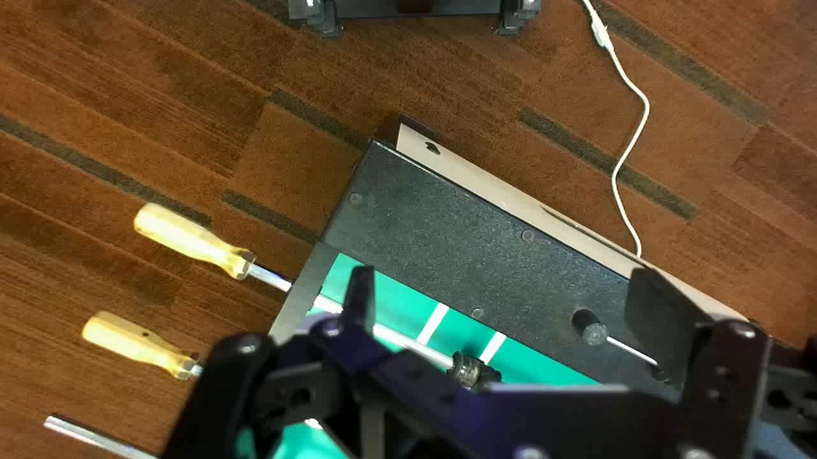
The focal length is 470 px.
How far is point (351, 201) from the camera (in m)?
0.48
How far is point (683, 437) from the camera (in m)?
0.07
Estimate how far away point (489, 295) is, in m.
0.52
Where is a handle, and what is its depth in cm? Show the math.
Location: (160, 224)
Edges: (186, 255), (201, 226)
Apparent size = √((201 − 186)² + (255 − 226)²) = 33 px
Real size ≈ 3.5 cm
Distance = focal length × real size ÷ apparent size = 470 × 3.5 ÷ 33 = 49.8 cm
